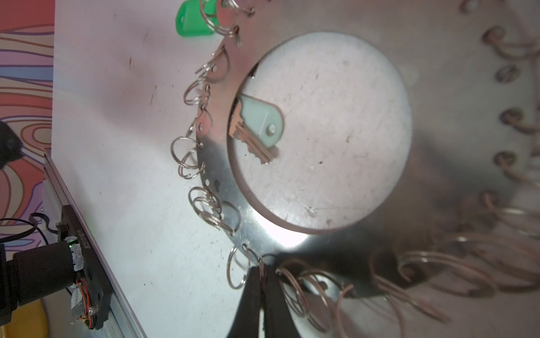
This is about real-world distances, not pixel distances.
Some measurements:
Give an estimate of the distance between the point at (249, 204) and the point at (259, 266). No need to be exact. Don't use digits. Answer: Three centimetres
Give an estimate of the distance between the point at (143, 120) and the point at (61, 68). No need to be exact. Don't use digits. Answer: Thirty-one centimetres
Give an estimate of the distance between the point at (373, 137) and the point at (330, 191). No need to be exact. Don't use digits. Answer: Three centimetres
